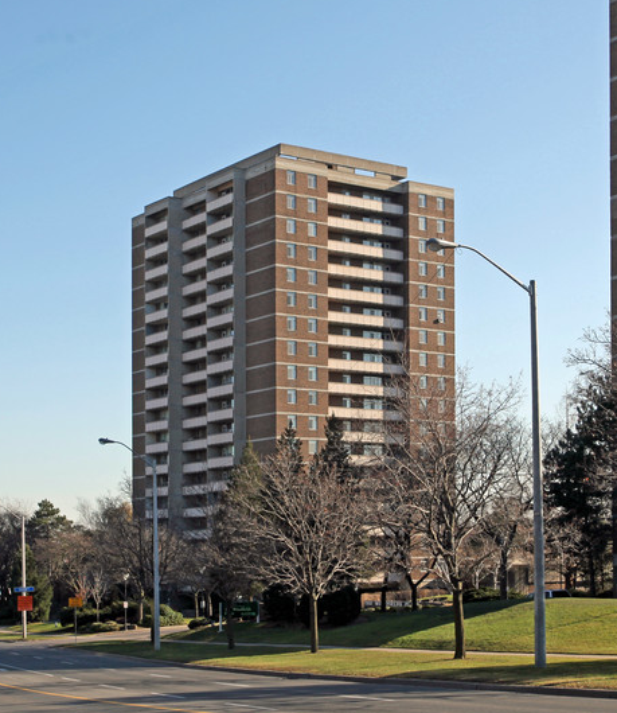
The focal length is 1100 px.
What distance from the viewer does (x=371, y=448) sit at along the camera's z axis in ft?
215

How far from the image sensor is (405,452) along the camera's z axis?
37837 mm

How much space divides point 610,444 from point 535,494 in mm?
20145

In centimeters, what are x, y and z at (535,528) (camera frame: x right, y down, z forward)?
(568, 428, 2758)

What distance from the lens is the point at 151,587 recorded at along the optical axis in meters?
77.3

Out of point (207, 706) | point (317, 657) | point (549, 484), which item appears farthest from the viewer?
point (549, 484)

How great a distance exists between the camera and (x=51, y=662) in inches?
1936

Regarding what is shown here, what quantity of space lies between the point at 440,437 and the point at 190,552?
44529 millimetres

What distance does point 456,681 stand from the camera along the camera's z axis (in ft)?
91.3

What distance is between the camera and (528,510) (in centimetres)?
6550

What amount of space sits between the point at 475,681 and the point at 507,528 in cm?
2838

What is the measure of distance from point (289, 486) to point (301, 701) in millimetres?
24418

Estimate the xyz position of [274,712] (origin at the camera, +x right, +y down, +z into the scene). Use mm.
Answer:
(-689, 7292, 22515)

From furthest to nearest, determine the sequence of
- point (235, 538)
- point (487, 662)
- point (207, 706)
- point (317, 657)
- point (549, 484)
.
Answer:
point (549, 484) → point (235, 538) → point (317, 657) → point (487, 662) → point (207, 706)

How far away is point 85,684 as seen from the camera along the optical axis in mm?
34609

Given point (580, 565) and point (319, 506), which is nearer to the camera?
point (319, 506)

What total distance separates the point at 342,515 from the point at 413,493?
603 inches

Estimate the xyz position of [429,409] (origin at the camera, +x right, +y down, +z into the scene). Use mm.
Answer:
(4116, 1809, 37551)

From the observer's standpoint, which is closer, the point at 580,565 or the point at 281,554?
the point at 281,554

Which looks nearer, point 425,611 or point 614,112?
point 425,611

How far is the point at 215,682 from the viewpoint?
1312 inches

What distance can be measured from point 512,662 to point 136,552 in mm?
43498

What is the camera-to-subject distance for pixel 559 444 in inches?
2786
